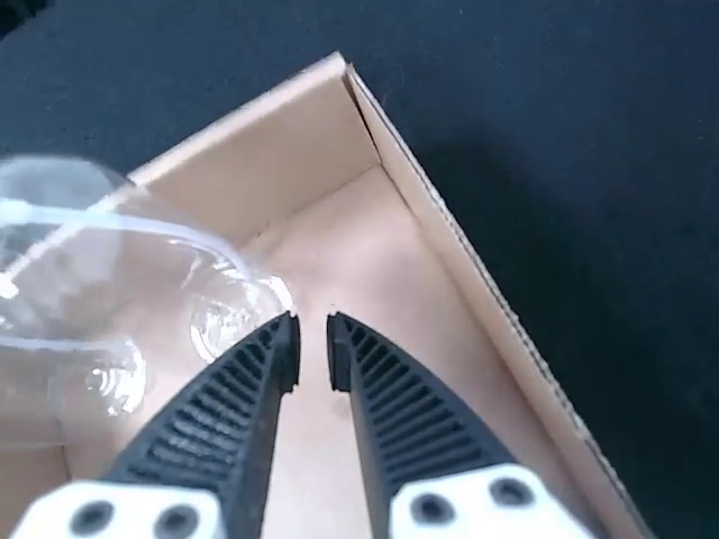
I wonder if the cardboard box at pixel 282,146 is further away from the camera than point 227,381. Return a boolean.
true
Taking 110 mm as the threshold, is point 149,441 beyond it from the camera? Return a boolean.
false
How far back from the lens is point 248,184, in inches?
6.0 in.
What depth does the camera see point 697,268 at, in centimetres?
13.8 cm, roughly.
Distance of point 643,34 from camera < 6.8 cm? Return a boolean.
false
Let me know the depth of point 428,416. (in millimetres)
Depth: 93 mm.
